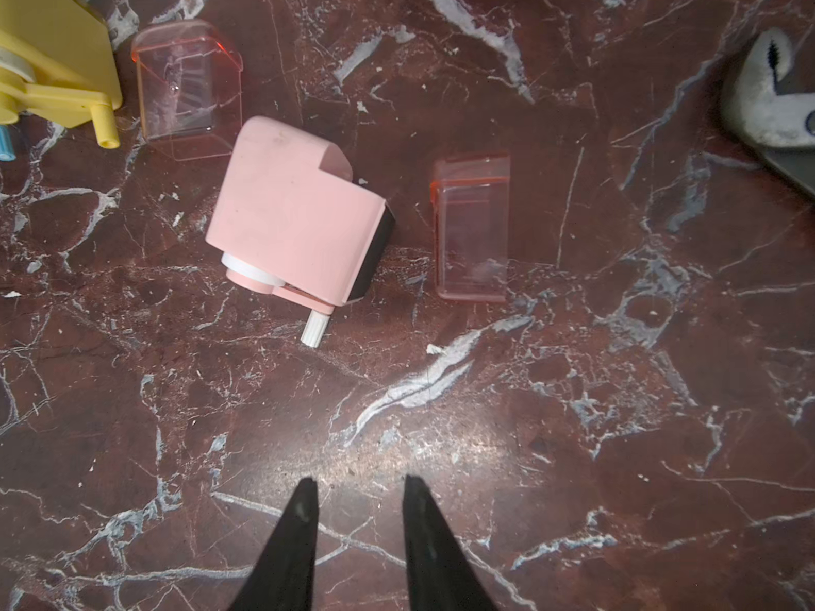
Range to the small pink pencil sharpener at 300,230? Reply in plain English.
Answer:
From where the picture was taken, the small pink pencil sharpener at 300,230 is about 15.7 centimetres away.
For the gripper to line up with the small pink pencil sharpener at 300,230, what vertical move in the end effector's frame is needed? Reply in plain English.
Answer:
Measured in the wrist cam image, the small pink pencil sharpener at 300,230's vertical distance from the end effector's aim line is 4.3 centimetres up.
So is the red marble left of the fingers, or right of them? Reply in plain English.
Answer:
Measured against the claw, the red marble lies right.
